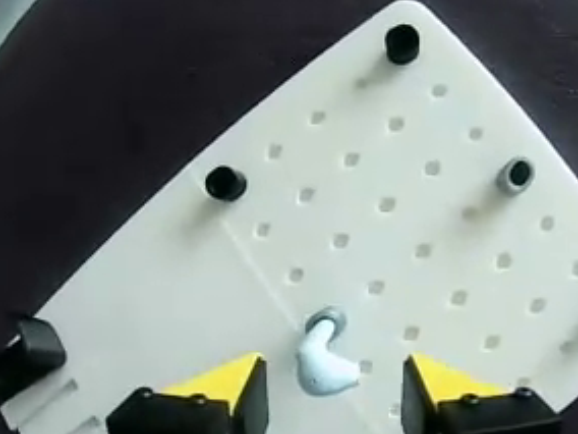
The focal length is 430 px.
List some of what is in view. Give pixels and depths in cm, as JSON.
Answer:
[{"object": "small pale blue earbud", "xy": [324, 353], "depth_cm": 11.8}, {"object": "board", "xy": [416, 210], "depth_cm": 14.3}]

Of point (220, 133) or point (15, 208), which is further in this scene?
point (15, 208)

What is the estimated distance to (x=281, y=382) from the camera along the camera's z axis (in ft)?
0.49

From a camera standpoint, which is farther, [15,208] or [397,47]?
[15,208]

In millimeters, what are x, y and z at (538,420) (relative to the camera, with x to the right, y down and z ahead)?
(46, 40, 66)

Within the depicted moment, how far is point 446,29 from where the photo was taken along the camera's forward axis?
145mm

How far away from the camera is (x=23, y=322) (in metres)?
0.15

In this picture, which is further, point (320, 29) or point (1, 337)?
point (1, 337)

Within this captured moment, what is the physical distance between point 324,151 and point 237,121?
4.2 cm

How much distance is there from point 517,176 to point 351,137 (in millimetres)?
60

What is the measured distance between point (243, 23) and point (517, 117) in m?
0.12

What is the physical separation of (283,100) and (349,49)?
0.104 feet

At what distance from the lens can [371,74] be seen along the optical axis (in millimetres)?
151

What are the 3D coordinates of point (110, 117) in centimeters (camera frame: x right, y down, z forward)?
(-8.6, -4.7, 19.1)

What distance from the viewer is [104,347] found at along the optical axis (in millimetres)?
173

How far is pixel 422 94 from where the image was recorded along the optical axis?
0.477 feet

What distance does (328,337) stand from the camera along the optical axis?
13.7cm

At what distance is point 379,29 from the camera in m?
0.15
